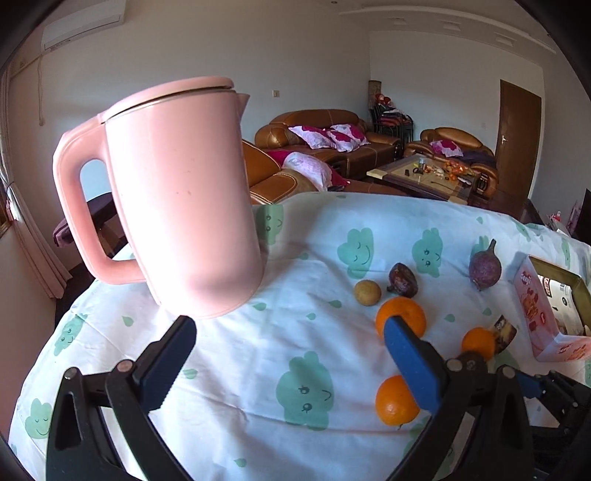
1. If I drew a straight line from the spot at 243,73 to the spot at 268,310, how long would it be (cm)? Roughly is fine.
Around 260 centimeters.
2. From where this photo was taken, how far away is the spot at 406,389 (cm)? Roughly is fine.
Looks like 12 centimeters.
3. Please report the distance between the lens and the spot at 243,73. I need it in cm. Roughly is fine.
184 centimeters or so.
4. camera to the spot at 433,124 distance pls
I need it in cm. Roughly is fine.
Estimated at 299 centimeters.
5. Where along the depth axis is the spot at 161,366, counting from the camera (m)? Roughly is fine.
0.07 meters from the camera.
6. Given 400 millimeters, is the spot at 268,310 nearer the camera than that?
yes
